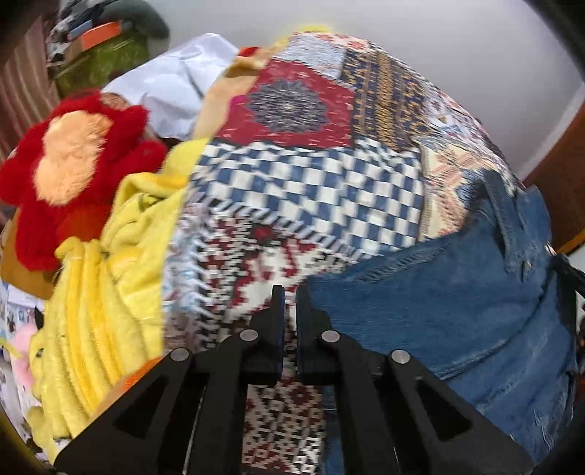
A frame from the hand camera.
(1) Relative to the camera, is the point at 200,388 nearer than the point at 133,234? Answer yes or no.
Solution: yes
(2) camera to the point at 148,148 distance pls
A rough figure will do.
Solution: 26 cm
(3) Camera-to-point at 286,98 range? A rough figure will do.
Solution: 28 cm
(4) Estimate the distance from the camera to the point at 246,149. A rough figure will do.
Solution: 20 cm
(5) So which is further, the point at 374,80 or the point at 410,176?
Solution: the point at 374,80
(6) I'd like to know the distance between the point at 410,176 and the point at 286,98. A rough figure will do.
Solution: 20 cm
